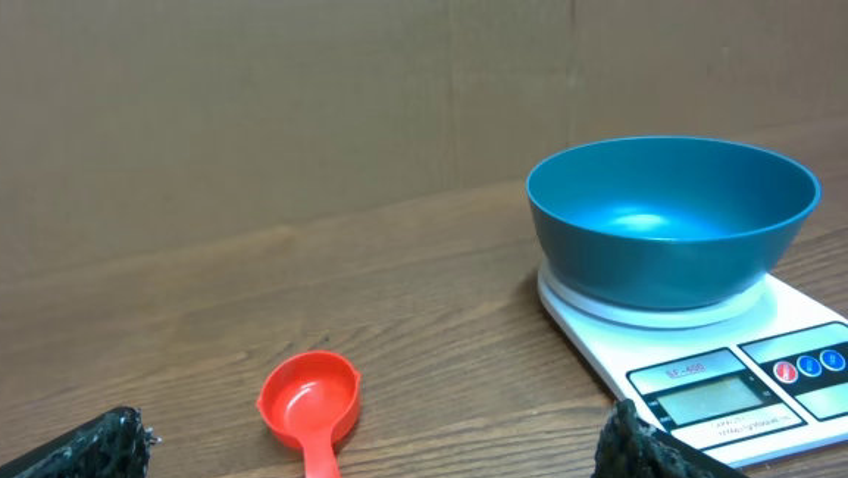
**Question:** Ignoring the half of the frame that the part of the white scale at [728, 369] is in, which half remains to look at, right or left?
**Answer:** left

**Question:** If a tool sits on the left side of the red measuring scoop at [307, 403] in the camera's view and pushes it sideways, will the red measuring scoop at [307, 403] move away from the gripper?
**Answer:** no

